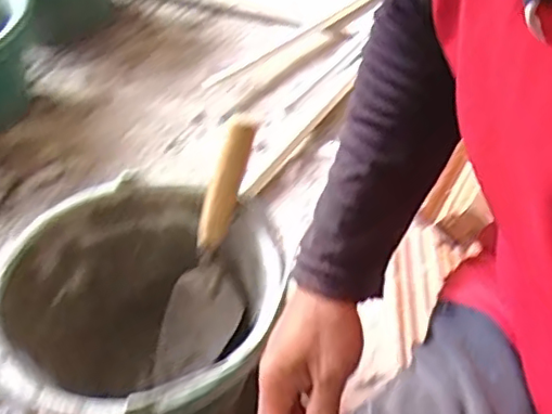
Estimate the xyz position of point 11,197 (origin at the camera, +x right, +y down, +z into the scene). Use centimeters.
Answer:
(-37.2, -1.3, 91.2)

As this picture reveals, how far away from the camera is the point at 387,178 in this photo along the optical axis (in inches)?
17.52

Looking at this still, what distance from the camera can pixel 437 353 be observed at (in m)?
0.388

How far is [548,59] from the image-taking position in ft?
0.754

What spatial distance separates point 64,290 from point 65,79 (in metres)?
0.546

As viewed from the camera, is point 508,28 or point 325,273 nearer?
point 508,28

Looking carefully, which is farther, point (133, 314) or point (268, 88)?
point (268, 88)

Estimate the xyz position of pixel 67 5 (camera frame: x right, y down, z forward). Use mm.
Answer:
(-354, -342, 1104)

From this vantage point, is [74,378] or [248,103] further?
[248,103]

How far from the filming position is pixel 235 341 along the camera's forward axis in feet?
2.174

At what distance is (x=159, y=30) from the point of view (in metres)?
1.193

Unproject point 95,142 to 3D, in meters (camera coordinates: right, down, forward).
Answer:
(-0.275, -0.099, 0.991)

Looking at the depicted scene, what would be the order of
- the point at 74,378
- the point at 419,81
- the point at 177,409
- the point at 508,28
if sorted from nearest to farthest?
the point at 508,28 < the point at 419,81 < the point at 177,409 < the point at 74,378

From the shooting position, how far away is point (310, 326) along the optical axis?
437mm

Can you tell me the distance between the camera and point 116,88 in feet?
3.574

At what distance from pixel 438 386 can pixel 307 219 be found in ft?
1.657

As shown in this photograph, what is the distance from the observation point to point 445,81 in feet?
1.447

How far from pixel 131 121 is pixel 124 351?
382mm

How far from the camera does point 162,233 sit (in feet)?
2.322

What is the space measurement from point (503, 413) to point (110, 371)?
1.911 ft

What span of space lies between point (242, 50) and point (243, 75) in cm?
9.8

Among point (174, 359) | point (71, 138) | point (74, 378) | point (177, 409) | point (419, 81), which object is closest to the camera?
point (419, 81)

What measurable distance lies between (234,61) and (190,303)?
552 mm
